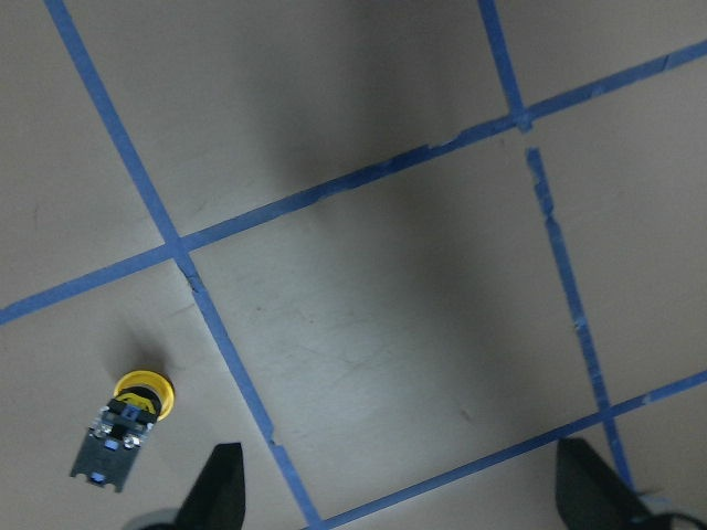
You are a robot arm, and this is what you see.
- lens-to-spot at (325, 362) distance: 363 millimeters
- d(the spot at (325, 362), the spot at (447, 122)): 184 millimeters
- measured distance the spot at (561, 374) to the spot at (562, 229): 111 millimeters
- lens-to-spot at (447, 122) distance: 330 millimeters
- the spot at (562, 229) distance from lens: 356 millimeters
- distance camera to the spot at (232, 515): 133 millimeters
